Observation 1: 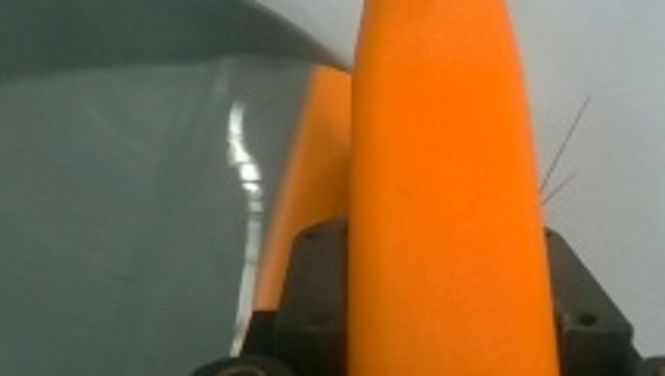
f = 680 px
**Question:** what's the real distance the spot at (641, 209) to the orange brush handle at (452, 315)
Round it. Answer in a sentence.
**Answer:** Measured point to point, the spot at (641, 209) and the orange brush handle at (452, 315) are 9 cm apart.

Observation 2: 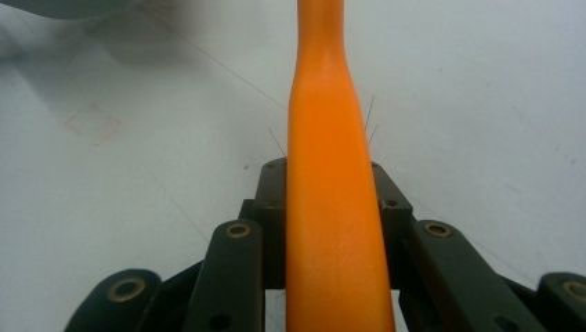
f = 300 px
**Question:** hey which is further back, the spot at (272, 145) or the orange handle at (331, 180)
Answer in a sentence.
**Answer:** Of the spot at (272, 145) and the orange handle at (331, 180), the one with the larger depth is the spot at (272, 145).

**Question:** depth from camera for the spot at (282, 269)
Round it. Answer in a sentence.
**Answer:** The spot at (282, 269) appears at a camera distance of 8 cm.

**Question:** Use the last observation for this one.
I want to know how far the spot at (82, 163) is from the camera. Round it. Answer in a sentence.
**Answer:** The z-distance from the camera to the spot at (82, 163) is 20 cm.

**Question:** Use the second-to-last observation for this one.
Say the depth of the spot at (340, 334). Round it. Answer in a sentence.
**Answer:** The distance from the camera to the spot at (340, 334) is 8 cm.

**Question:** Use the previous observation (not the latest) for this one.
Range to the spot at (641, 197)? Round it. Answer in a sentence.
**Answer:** Along the camera's viewing axis, the spot at (641, 197) is 15 cm out.

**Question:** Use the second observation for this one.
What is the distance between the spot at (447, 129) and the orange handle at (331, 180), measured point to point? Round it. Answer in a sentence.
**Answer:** Between the spot at (447, 129) and the orange handle at (331, 180), the distance is 13 cm.

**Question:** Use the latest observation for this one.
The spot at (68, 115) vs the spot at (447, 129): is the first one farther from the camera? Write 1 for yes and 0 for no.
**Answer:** 1

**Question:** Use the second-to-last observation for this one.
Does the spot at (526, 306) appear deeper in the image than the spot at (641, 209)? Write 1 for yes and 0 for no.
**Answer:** 0

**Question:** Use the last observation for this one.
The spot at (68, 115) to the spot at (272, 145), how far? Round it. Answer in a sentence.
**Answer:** The vector from the spot at (68, 115) to the spot at (272, 145) has a length of 17 cm.

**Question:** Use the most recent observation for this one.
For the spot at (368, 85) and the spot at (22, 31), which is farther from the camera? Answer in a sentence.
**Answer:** Of the spot at (368, 85) and the spot at (22, 31), the more distant from the viewpoint is the spot at (22, 31).

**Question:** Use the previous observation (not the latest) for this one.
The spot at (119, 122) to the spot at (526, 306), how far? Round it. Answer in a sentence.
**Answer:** As the crow flies, the spot at (119, 122) to the spot at (526, 306) is 12 cm.

